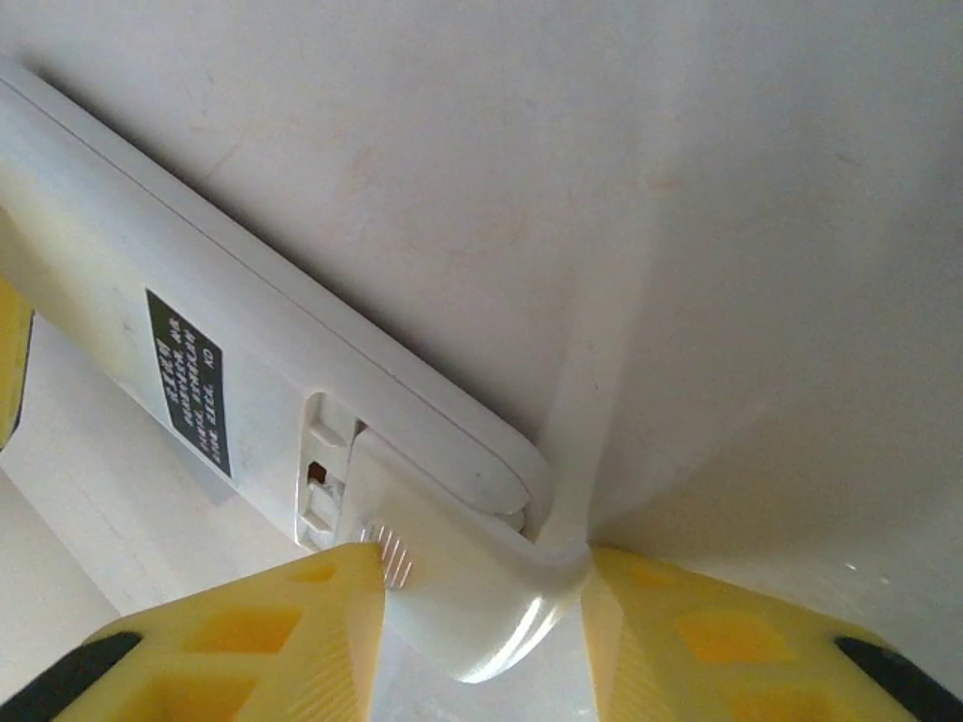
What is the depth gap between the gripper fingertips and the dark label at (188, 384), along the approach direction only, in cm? 1.7 cm
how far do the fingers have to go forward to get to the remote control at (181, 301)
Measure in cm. 1.2 cm
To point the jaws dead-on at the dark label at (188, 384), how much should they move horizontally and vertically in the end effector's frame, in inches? Left: 2.0 in / up: 1.0 in
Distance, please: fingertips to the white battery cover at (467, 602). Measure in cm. 1.3 cm
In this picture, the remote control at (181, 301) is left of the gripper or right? Left
